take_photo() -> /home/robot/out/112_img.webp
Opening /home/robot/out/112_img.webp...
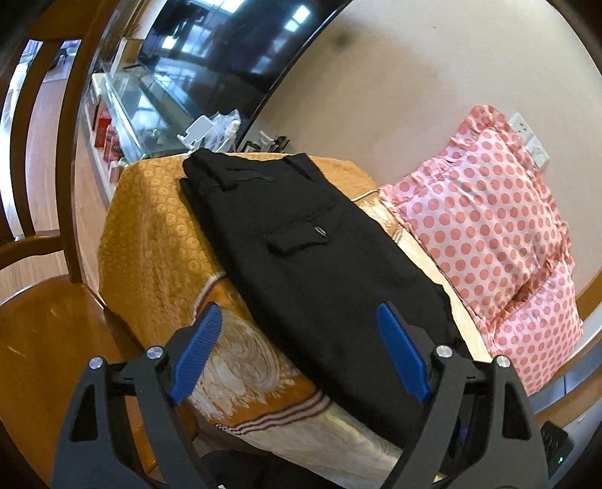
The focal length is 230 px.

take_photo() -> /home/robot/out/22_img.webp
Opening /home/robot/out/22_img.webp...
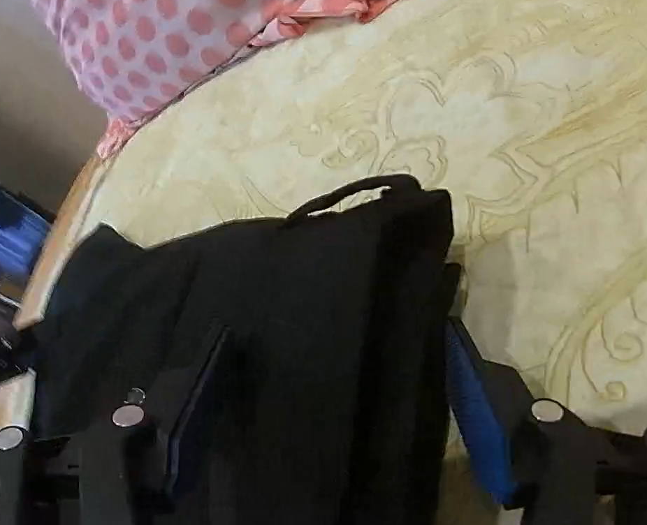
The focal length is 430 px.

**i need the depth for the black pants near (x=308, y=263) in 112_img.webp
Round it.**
Roughly 0.16 m

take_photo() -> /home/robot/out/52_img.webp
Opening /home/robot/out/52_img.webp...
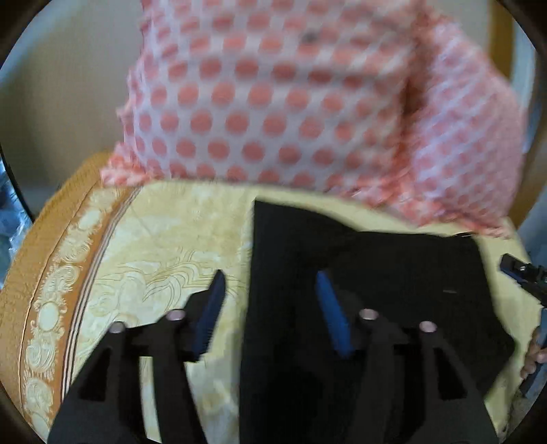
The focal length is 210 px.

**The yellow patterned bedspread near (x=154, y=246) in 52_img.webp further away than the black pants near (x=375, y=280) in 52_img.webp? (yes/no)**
Yes

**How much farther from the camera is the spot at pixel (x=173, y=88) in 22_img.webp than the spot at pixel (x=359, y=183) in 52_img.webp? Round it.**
0.14 m

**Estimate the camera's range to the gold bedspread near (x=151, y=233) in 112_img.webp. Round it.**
Roughly 0.16 m

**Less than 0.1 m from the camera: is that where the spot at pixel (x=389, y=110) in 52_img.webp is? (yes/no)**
No

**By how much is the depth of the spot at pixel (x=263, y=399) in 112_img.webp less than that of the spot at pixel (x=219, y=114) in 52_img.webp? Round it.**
0.08 m

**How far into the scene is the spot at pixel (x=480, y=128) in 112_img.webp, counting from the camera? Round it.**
Roughly 0.43 m

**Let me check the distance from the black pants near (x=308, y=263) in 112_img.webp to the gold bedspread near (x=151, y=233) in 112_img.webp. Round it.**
Roughly 0.13 m

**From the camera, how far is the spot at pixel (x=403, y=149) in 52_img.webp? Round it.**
Roughly 0.32 m

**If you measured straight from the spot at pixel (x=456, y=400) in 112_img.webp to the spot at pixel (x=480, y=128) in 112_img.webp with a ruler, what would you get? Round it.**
Roughly 0.70 m

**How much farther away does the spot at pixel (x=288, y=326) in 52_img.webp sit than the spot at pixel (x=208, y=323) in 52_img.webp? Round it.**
Roughly 0.06 m

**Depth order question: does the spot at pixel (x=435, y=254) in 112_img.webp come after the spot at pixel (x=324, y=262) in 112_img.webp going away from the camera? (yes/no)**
Yes

